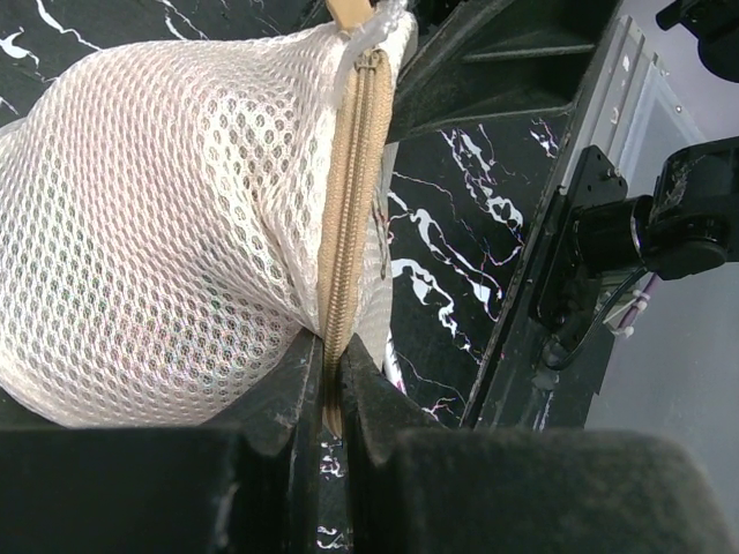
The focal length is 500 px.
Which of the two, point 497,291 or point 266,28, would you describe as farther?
point 497,291

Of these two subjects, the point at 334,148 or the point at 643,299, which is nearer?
the point at 334,148

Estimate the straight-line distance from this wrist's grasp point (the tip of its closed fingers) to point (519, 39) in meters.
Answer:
0.115

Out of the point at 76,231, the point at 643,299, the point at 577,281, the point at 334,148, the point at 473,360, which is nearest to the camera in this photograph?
the point at 334,148

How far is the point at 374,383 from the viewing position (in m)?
0.102

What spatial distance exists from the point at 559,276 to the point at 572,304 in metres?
0.026

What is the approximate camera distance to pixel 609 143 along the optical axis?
1.741ft

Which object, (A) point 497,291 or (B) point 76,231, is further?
(A) point 497,291

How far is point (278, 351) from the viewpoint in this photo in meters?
0.133

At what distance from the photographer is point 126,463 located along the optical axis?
0.031 meters

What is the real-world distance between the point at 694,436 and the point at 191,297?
60.4cm

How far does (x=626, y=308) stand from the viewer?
503 millimetres

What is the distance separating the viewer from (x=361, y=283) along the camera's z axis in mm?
127

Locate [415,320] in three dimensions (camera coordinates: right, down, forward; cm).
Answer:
(3.1, 3.0, 35.3)

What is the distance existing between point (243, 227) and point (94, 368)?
0.070 metres

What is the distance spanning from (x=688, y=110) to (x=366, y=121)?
67.7 cm

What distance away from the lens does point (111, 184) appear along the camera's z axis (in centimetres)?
13.8

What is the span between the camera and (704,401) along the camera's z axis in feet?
1.889

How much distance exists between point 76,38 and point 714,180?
1.332ft

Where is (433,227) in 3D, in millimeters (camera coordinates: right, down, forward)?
(47, -36, 374)

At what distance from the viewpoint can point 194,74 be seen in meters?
0.133

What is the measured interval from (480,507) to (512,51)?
0.164 meters

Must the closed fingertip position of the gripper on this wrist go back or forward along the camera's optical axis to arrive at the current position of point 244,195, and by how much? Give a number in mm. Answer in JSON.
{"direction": "back", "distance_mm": 25}

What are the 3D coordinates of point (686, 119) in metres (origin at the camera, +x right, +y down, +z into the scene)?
(0.389, -0.194, 0.635)

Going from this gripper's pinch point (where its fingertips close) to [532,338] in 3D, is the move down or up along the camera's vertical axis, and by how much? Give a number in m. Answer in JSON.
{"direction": "down", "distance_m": 0.031}

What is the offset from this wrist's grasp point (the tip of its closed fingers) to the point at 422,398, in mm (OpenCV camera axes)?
(47, 64, 199)

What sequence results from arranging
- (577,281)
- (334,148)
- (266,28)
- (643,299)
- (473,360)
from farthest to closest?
1. (643,299)
2. (577,281)
3. (473,360)
4. (266,28)
5. (334,148)
